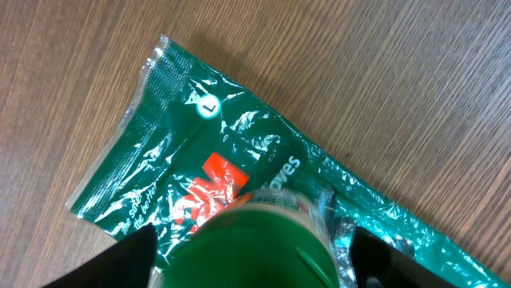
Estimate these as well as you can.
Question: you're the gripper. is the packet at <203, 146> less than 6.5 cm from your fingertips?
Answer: Nope.

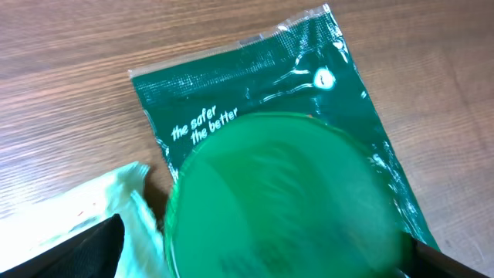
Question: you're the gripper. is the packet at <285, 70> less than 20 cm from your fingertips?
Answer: Yep.

